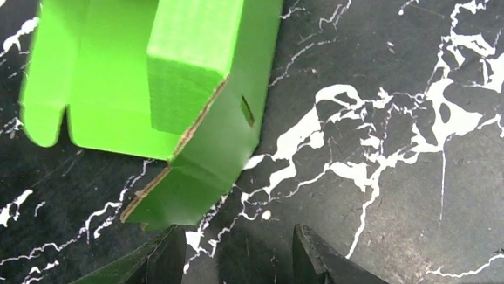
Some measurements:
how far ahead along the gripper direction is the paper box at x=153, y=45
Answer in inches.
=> 0.5 in
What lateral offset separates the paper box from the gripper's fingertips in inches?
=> left: 0.8 in
